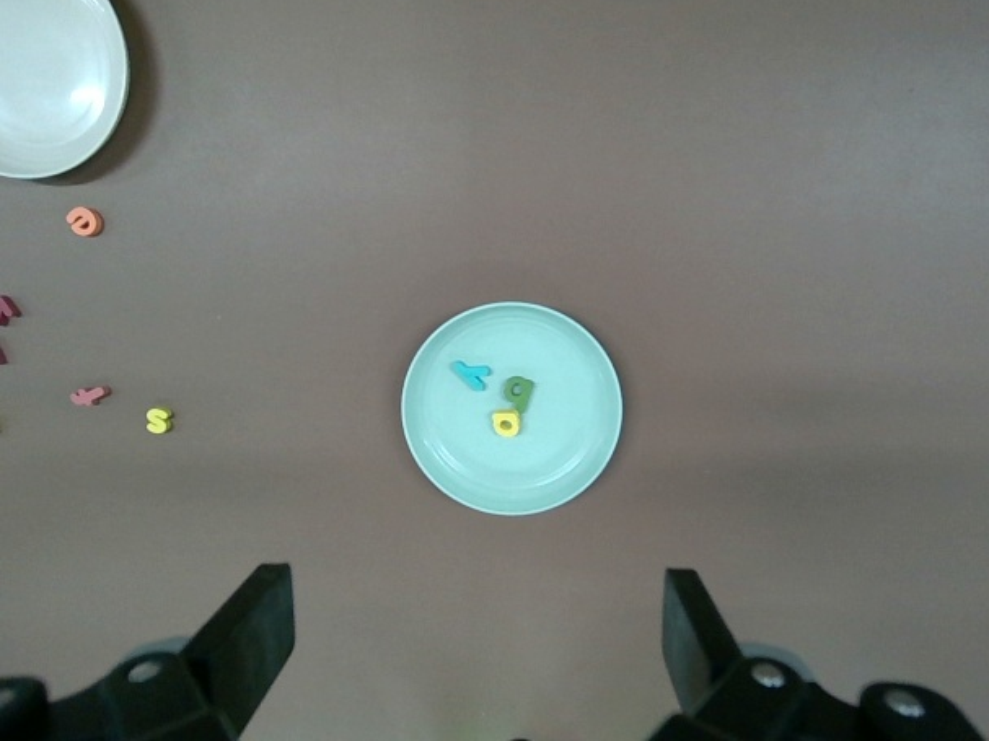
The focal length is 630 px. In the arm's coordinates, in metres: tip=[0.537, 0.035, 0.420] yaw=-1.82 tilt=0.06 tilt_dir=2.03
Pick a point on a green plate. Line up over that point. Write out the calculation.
Green plate: at (553, 448)
Where the gripper would land: (530, 347)
Offset right in the image: about 0.020 m
Offset up in the image: about -0.096 m
Image right, in the arm's axes = (cos(yaw), sin(yaw)) = (cos(-1.82), sin(-1.82)) = (-0.247, -0.969)
Image up, in the arm's axes = (-sin(yaw), cos(yaw)) = (0.969, -0.247)
Move = offset right * image right + offset up * image up = 0.020 * (-0.247, -0.969) + (-0.096) * (0.969, -0.247) = (-0.098, 0.004) m
Goal = tip + move = (0.537, 0.035) + (-0.098, 0.004) = (0.439, 0.039) m
Length of the move = sqrt((-0.098)^2 + 0.004^2) = 0.098 m
Lined up already (within 0.02 m)? 0.098 >= 0.02, so no
